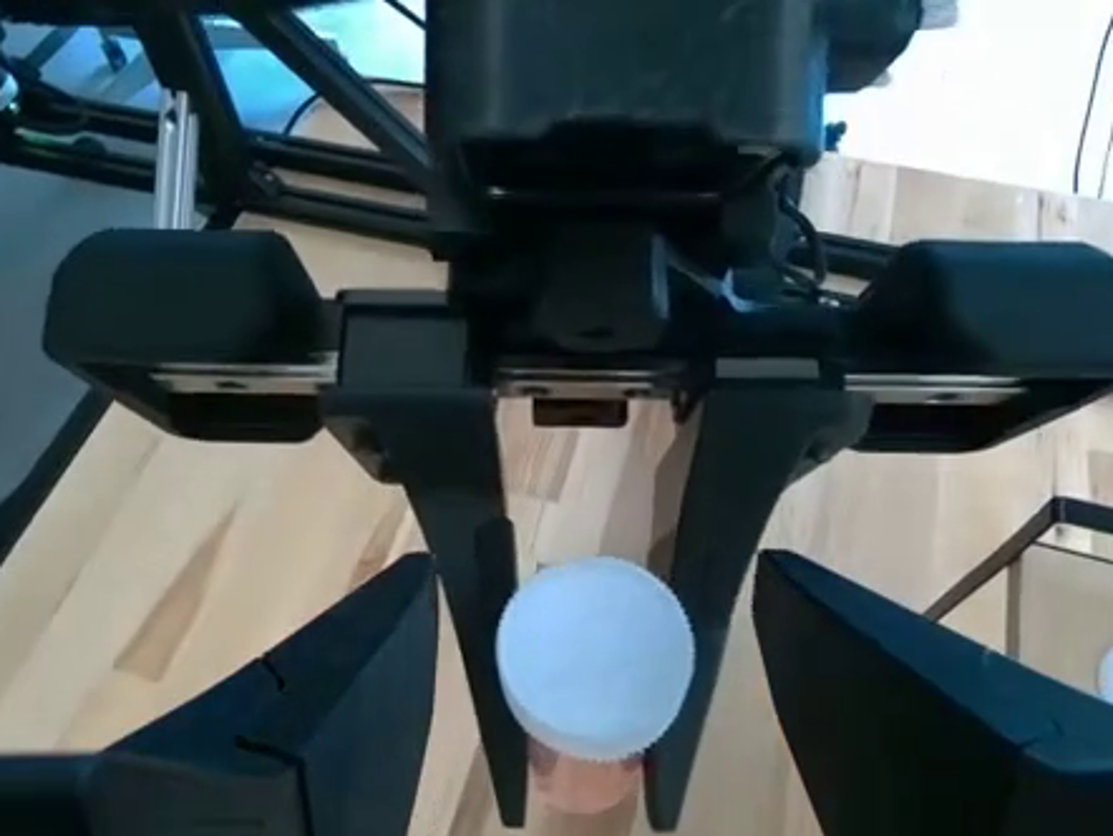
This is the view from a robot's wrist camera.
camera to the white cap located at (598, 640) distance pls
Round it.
The distance between the lens and the white cap located at (598, 640) is 4 inches.
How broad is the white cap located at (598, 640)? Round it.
In reality, the white cap located at (598, 640) is 1 inch wide.
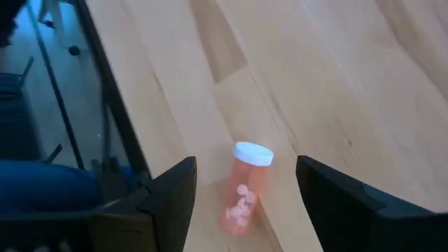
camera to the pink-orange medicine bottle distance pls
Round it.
The distance between the lens and the pink-orange medicine bottle is 6 inches.
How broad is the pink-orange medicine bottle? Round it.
In reality, the pink-orange medicine bottle is 1 inch wide.
